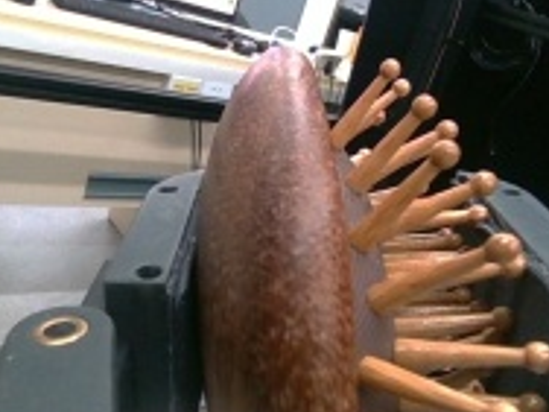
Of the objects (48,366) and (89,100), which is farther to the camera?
(89,100)

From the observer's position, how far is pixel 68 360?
0.068 m

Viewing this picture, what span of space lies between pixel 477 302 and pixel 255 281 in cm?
4.0

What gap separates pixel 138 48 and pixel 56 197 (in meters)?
0.393

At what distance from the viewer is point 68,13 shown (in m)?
1.376

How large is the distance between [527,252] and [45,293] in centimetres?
173.1

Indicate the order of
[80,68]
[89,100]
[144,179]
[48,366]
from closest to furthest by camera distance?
[48,366] → [89,100] → [80,68] → [144,179]

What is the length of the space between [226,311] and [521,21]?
1397 mm

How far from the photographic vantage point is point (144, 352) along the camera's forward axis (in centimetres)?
8.2

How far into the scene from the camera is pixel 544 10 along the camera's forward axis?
52.92 inches

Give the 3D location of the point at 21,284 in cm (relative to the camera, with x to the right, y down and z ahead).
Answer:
(-66.8, 20.8, 167.2)

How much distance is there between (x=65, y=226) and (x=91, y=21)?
842mm

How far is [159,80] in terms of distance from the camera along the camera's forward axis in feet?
4.548

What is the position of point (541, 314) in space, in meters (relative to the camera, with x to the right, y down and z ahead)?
(0.035, 0.014, 0.085)

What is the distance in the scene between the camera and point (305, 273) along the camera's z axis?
7.3 centimetres

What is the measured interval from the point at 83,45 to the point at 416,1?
0.695 m

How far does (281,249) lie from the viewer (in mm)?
75

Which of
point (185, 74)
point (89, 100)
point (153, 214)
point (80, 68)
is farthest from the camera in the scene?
point (185, 74)

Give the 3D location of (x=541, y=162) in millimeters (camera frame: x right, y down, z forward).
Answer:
(578, -96, 1373)

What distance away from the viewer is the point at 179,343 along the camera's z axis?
83 millimetres

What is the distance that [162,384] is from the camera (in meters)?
0.082

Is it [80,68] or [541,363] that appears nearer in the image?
[541,363]

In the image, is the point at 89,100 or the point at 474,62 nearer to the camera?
the point at 89,100
